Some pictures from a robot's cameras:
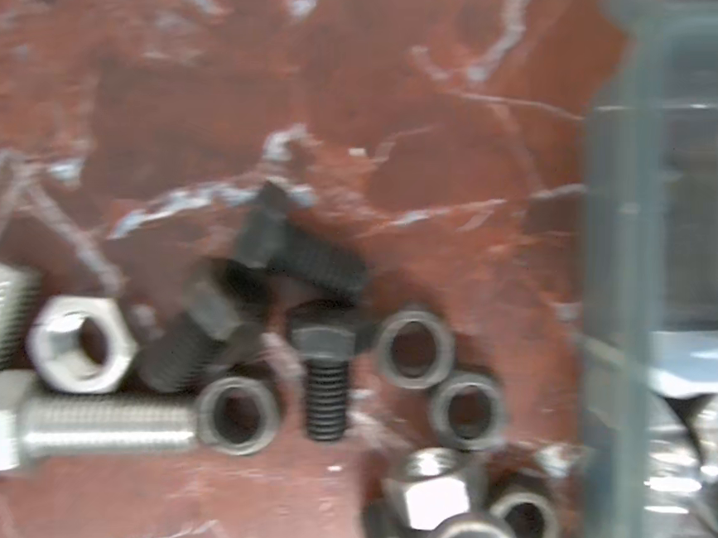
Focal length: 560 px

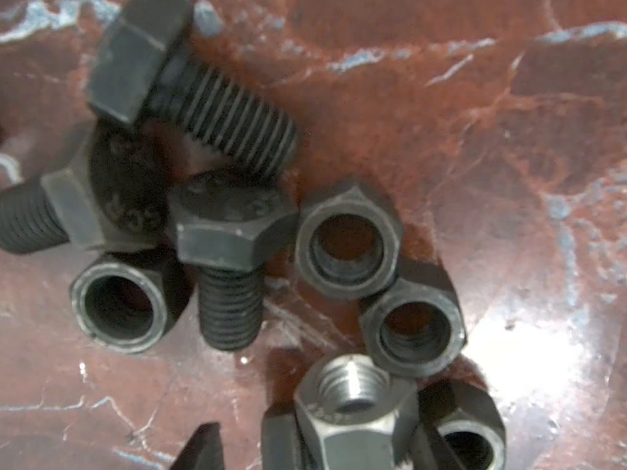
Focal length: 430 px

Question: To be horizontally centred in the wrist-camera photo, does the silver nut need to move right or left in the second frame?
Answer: left

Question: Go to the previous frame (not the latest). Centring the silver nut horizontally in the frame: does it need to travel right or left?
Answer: right

